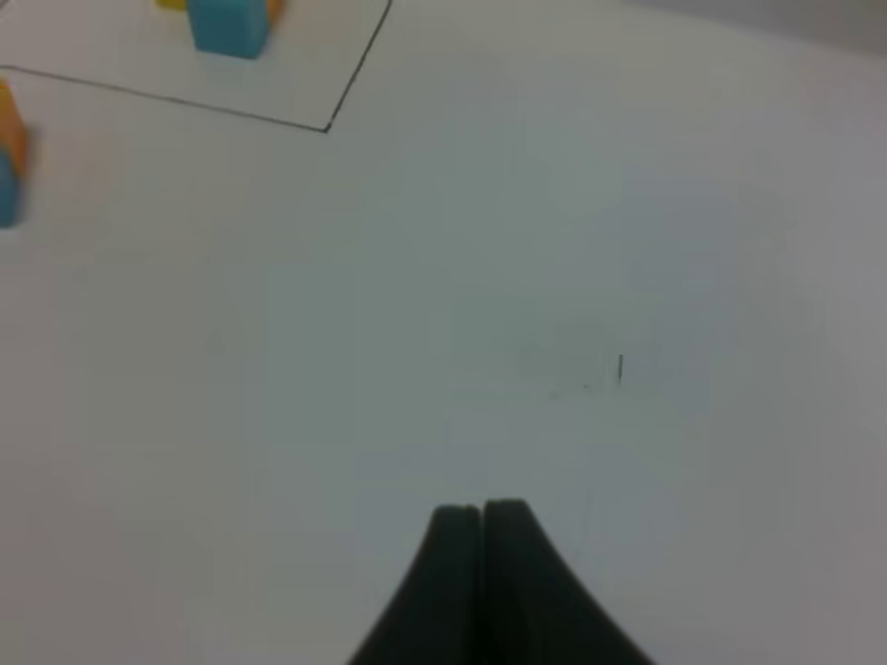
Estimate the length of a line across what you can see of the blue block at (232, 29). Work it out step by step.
True span ≈ 4.9 cm
Edge pixels: (191, 29), (268, 29)
Span in pixels = 268 - 191 = 77 px
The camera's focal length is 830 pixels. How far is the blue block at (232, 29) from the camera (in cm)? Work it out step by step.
Distance from the camera = focal length × true span / span in pixels = 830 × 4.9 / 77 = 52.8 cm
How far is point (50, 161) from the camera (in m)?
0.495
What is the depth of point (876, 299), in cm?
47.2
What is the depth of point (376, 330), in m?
0.435
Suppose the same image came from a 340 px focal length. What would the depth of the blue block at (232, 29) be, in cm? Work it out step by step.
Distance from the camera = focal length × true span / span in pixels = 340 × 4.9 / 77 = 21.6 cm
